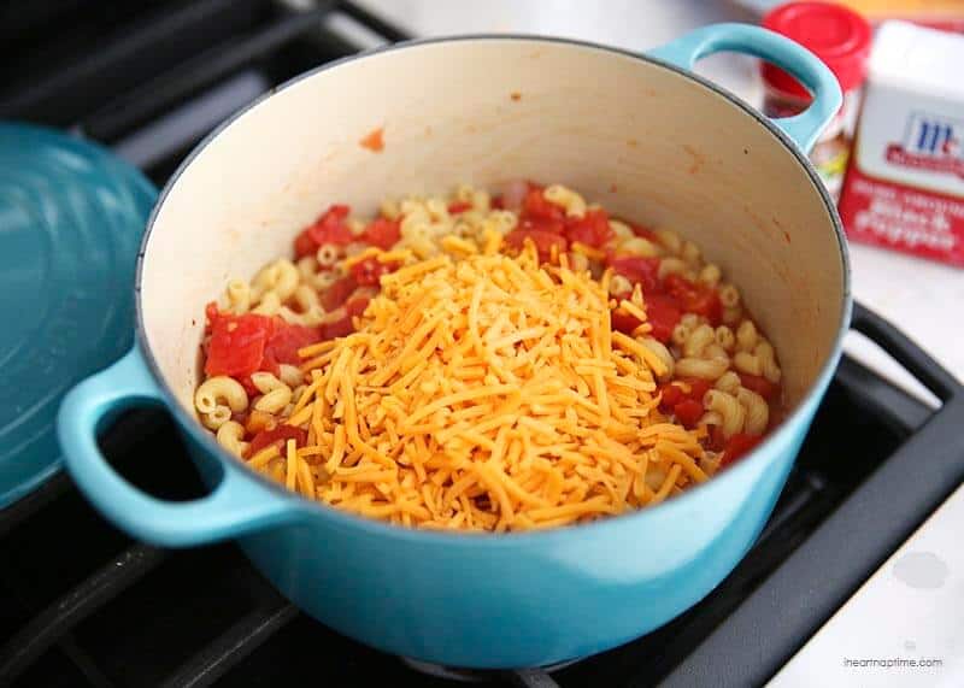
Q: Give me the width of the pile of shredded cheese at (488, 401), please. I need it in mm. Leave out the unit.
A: 134
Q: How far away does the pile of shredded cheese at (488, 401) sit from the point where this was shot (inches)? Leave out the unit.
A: 21
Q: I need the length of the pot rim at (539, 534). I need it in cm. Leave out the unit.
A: 20
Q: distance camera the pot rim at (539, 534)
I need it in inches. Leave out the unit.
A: 18
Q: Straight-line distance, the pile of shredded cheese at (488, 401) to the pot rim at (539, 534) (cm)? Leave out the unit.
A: 9
